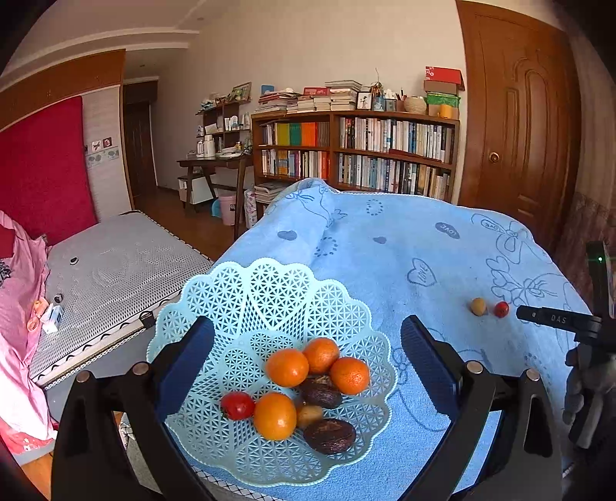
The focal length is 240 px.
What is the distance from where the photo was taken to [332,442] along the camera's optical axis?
13.2 cm

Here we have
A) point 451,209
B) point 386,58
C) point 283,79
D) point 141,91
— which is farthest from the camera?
point 141,91

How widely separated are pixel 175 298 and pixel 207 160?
1.679 m

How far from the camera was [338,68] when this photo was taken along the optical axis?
1377 mm

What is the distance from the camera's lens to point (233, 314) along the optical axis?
0.236 meters

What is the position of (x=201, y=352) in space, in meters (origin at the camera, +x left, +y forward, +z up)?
(0.047, 0.093, -0.045)

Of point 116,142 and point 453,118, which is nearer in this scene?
point 453,118

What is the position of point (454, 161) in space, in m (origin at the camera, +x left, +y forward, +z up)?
(-0.813, 1.043, 0.500)

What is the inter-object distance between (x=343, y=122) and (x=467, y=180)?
35.92 inches

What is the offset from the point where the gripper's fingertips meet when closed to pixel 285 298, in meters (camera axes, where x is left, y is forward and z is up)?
(0.023, 0.131, -0.016)

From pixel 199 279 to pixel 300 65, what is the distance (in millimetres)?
2097

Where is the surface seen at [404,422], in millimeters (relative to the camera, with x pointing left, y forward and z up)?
(-94, 170, -162)

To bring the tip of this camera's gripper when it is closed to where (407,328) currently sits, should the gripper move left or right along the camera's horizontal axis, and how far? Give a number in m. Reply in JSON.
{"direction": "right", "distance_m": 0.050}

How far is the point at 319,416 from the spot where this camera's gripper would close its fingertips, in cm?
11.4

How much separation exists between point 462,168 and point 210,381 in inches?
64.15

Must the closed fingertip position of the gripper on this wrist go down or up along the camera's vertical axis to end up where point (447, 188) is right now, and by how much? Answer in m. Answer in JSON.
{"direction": "up", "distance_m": 0.406}

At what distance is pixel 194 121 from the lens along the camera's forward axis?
2847 millimetres

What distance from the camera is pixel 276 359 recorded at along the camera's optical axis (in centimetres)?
19.2

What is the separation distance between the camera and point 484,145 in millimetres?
1045

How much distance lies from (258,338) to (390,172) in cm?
141.6

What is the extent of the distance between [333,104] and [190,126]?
270.9 cm

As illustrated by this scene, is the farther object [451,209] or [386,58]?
[386,58]

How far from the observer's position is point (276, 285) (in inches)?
10.18

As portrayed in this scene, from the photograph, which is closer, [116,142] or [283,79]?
[283,79]

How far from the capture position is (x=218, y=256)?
191.7 centimetres

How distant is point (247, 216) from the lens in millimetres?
2231

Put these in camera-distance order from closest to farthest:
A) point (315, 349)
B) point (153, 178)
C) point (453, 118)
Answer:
point (315, 349) → point (453, 118) → point (153, 178)
